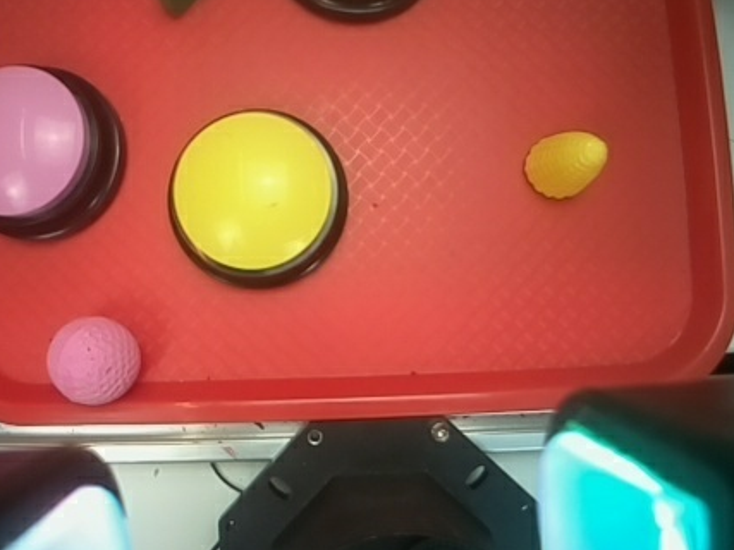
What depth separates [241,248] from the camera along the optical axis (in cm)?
25.6

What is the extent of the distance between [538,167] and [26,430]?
303mm

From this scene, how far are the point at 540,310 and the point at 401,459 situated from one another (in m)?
0.10

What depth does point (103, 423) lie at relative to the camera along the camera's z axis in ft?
0.89

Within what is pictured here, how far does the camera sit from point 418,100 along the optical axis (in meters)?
0.30

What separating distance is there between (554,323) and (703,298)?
81 millimetres

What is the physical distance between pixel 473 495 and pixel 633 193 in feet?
0.58

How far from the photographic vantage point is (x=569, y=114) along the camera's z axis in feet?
1.00

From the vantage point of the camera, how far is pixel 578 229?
0.30 meters

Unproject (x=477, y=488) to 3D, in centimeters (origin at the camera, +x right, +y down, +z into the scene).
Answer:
(5.3, 10.3, 27.3)

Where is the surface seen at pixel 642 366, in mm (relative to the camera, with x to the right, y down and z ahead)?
(143, 48, 296)

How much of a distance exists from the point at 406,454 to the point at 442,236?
11.1 cm

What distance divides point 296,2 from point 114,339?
197mm

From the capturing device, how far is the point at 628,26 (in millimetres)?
309

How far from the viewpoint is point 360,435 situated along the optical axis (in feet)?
0.90

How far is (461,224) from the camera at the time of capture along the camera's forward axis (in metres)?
0.30

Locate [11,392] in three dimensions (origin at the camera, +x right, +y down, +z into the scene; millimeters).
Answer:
(-180, 60, 273)

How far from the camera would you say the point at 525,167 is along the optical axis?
0.30 metres
